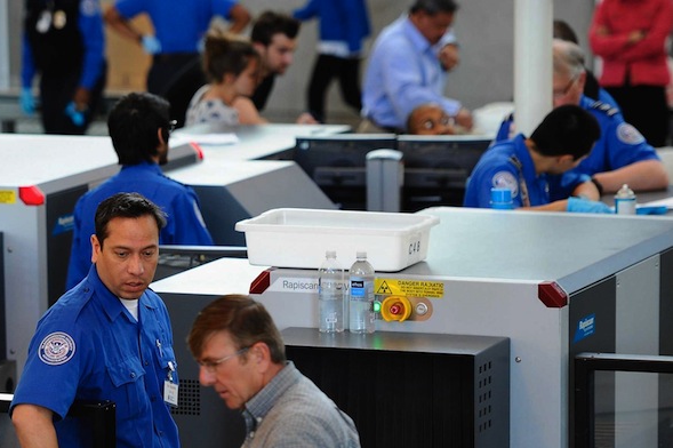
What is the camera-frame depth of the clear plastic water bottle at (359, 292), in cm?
771.9
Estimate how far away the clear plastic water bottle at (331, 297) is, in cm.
780.3
